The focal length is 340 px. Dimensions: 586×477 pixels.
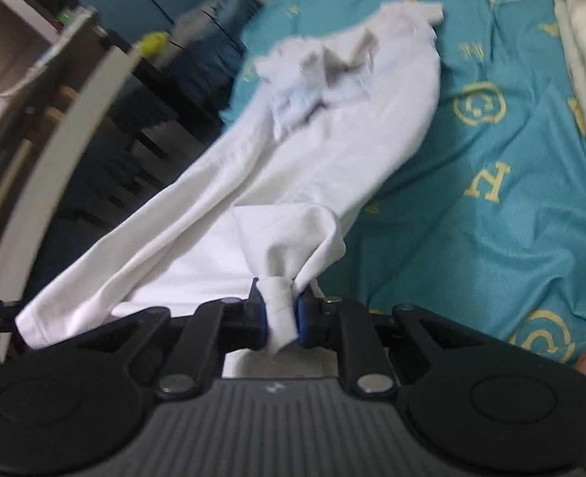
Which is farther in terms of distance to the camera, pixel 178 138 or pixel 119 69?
pixel 178 138

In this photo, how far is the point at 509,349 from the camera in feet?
0.21

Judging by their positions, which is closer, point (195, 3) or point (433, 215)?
point (433, 215)

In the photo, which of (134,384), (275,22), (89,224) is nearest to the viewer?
(134,384)

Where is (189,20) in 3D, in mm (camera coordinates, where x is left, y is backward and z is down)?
(406, -1103, -859)

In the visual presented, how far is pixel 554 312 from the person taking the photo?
9.22 inches

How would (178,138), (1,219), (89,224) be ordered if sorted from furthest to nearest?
(178,138), (89,224), (1,219)

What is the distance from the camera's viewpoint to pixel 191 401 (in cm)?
5.4

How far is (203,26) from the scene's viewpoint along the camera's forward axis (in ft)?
3.33

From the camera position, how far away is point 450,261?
1.021ft

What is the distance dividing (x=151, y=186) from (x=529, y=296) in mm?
1587

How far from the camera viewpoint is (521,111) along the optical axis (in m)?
0.33

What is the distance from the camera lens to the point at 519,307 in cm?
25.2

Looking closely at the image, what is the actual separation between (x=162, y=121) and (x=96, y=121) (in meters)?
0.66

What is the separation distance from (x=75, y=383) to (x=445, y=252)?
330 mm

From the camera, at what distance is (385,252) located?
349mm

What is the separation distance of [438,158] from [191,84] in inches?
45.02

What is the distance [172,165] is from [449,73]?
4.719 feet

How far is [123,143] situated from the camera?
1.56 m

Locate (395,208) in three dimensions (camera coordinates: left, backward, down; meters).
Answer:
(-0.113, -0.363, -0.032)

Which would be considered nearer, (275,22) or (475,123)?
(475,123)

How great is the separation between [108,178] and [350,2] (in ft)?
3.62

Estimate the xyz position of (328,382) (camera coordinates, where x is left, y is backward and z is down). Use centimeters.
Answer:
(-0.7, -6.1, 2.8)
